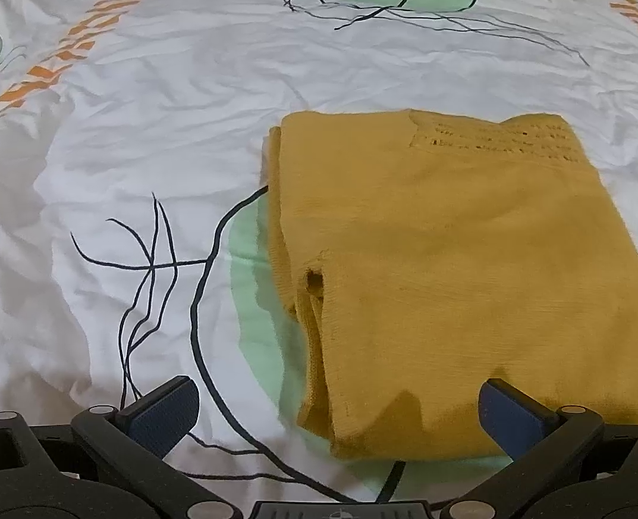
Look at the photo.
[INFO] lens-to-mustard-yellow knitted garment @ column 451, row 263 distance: 8.2in
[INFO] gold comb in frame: N
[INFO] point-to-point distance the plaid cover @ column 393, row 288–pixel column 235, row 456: Not in this picture
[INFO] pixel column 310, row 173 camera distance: 9.9in
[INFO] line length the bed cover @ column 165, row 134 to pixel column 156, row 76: 4.3in
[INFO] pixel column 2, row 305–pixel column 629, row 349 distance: 13.1in
